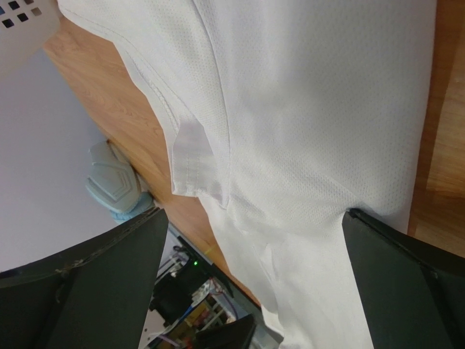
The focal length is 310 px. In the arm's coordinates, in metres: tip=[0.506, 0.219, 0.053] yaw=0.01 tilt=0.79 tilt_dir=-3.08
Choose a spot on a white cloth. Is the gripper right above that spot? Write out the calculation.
White cloth: pixel (284, 83)
Where the gripper would land: (286, 181)
Error right in the image ≈ -0.007 m
Error up in the image ≈ 0.055 m
Image right, in the arm's axes = (cos(yaw), sin(yaw)) = (cos(0.01), sin(0.01)) = (1.000, 0.010)
Image up, in the arm's axes = (-sin(yaw), cos(yaw)) = (-0.010, 1.000)
Move = error right × image right + error up × image up = -0.007 × (1.000, 0.010) + 0.055 × (-0.010, 1.000) = (-0.008, 0.055) m
Target = tip + move = (0.506, 0.219) + (-0.008, 0.055) = (0.498, 0.274) m
Distance to move = √((-0.008)² + 0.055²) = 0.056 m
Lined up (within 0.02 m)? 0.056 ≥ 0.02, so no
